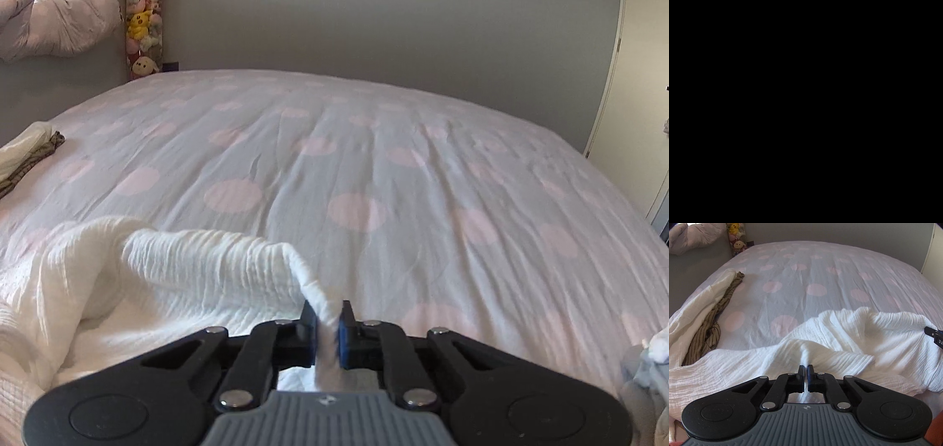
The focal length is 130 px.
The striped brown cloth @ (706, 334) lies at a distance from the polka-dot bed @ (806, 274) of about 41.5 cm.
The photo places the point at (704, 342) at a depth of 25.6 cm.
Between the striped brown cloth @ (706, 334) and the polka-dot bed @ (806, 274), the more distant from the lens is the polka-dot bed.
